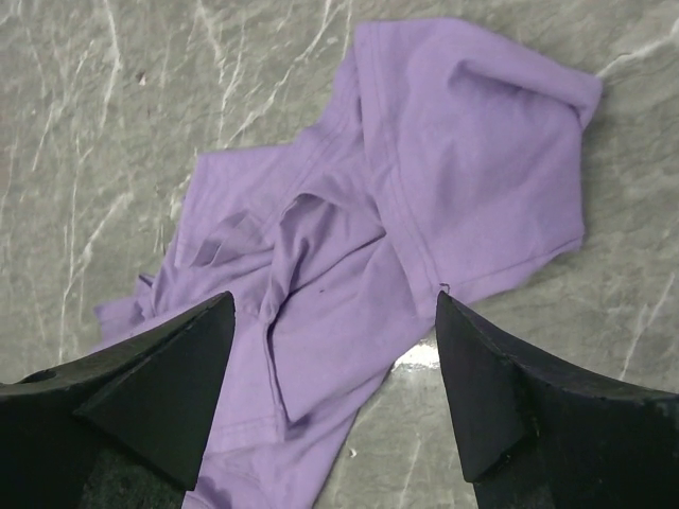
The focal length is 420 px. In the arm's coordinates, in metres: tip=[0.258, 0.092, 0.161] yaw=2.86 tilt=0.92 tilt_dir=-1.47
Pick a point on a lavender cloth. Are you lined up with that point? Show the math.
Lavender cloth: at (435, 174)
Spot straight below the gripper: (430, 274)
Offset right in the picture: about 0.005 m
Offset up in the picture: about 0.061 m
Picture right, in the arm's axes = (cos(yaw), sin(yaw)) = (cos(2.86), sin(2.86)) = (-0.961, 0.278)
Picture up, in the arm's axes = (-sin(yaw), cos(yaw)) = (-0.278, -0.961)
Move = offset right * picture right + offset up * picture up = 0.005 * (-0.961, 0.278) + 0.061 * (-0.278, -0.961) = (-0.022, -0.057) m
Goal = tip + move = (0.258, 0.092) + (-0.022, -0.057) = (0.236, 0.035) m
Distance to move = sqrt((-0.022)^2 + (-0.057)^2) = 0.061 m
Lined up (within 0.02 m)? 0.061 >= 0.02, so no
